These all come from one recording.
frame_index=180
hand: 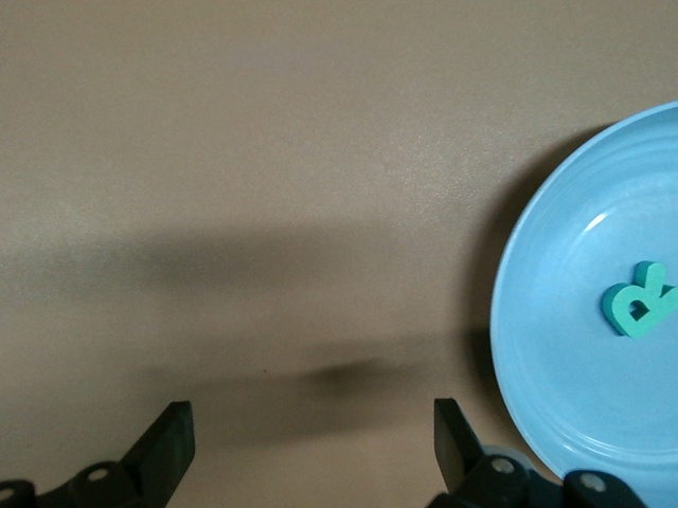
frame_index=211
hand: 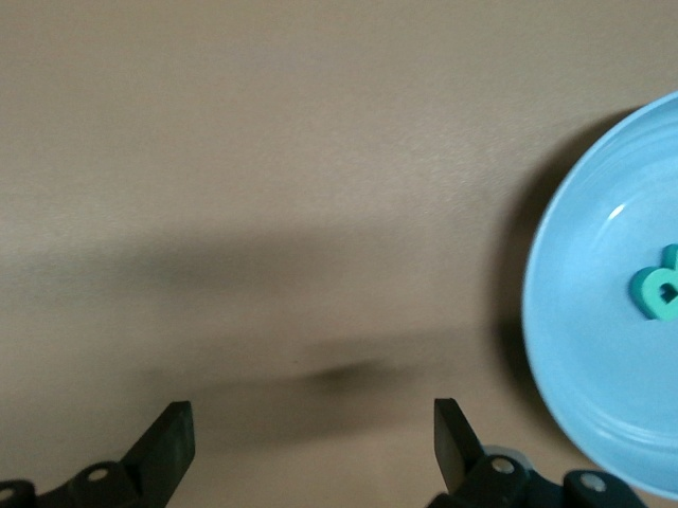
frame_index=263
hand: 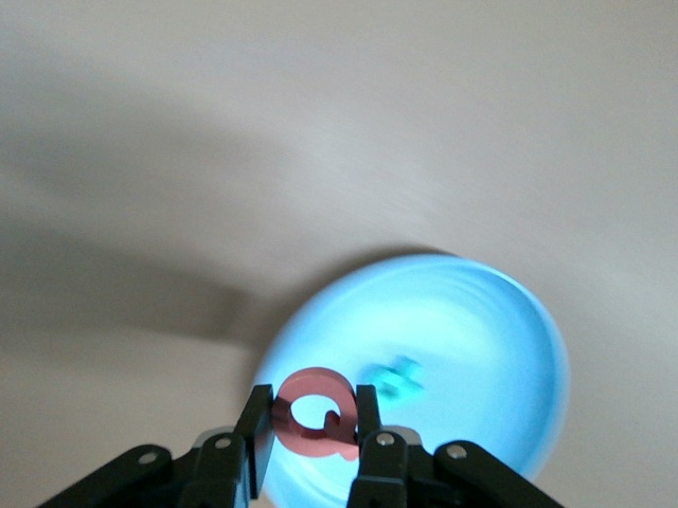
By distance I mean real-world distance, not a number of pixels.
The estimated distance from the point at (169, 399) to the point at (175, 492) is 14.4 cm.
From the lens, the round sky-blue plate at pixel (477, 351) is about 26.8 cm away.
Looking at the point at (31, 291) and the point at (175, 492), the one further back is the point at (31, 291).
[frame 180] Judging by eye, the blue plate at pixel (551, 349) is 20.3 cm from the camera.
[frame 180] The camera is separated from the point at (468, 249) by 20.4 cm.
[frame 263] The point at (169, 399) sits 23.5 cm from the camera.
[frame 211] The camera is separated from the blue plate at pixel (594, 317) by 20.3 cm.
